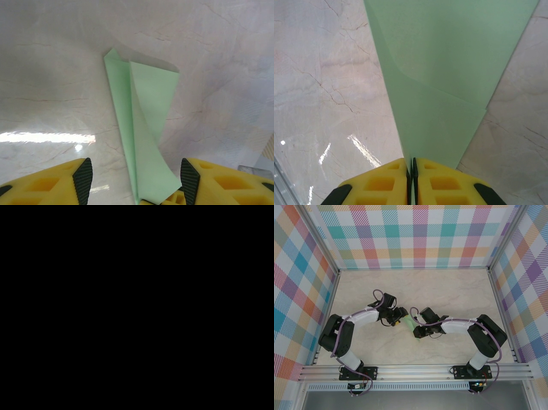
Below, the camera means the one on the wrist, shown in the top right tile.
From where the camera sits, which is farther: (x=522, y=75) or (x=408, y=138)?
(x=408, y=138)

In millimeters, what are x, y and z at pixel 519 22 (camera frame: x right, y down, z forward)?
(52, -38, 78)

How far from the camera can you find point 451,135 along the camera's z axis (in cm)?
9.9

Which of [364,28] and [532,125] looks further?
[364,28]

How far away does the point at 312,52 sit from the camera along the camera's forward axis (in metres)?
0.17

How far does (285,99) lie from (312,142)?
0.247 ft

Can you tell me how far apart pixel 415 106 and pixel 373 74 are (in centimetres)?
4.3

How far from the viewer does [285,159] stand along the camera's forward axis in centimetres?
22.4

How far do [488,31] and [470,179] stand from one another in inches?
2.79

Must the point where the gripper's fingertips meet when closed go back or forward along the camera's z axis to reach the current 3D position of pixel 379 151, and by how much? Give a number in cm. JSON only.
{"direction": "forward", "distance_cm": 3.9}

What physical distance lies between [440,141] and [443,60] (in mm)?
49

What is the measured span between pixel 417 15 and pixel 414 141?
0.269ft

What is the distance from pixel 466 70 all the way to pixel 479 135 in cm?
3.6

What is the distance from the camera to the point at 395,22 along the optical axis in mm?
115

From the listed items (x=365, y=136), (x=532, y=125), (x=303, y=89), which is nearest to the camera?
(x=532, y=125)

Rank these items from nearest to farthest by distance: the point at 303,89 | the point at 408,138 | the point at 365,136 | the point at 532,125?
the point at 532,125
the point at 408,138
the point at 365,136
the point at 303,89

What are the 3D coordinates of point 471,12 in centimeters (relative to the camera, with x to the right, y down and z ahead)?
(3.3, -4.8, 8.8)

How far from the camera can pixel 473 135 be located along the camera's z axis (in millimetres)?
93

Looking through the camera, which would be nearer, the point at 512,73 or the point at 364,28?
the point at 512,73

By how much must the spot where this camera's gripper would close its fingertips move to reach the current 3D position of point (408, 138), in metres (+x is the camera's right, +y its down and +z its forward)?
(-0.002, -0.010, 0.023)

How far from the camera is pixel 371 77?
0.13m

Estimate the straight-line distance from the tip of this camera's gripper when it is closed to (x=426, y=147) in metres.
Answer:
0.02

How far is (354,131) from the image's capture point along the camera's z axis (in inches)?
5.73

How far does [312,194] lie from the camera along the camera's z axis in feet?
0.64

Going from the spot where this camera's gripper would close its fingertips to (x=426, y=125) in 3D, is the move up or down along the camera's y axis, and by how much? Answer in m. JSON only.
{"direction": "up", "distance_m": 0.021}

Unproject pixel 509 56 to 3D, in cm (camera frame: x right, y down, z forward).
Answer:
(4.9, -2.2, 8.1)

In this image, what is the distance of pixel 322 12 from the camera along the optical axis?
156 millimetres
